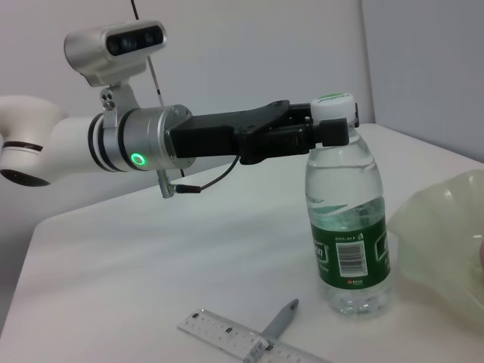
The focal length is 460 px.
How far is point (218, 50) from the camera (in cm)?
74.6
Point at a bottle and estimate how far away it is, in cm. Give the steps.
Position in the image: (345, 200)
Opposite edges: (332, 95), (359, 313)
Size in the image = sqrt((359 - 332)^2 + (313 - 95)^2) = 220 px
Actual size: about 17.8 cm
Depth = focal length * actual size / size in the image = 460 * 17.8 / 220 = 37.2 cm
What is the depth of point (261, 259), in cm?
49.0
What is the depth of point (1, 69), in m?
0.661
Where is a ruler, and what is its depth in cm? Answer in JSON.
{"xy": [252, 347], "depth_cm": 36.4}
